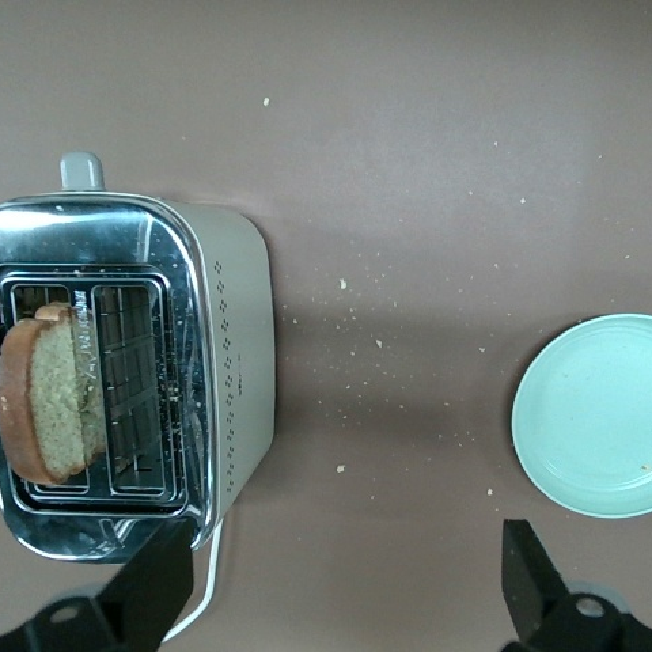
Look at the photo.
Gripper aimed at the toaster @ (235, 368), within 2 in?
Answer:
No
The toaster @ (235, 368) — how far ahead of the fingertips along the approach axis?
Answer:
21.8 cm
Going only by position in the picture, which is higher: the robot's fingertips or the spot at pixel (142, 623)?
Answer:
The robot's fingertips
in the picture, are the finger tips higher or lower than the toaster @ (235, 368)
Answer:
Lower
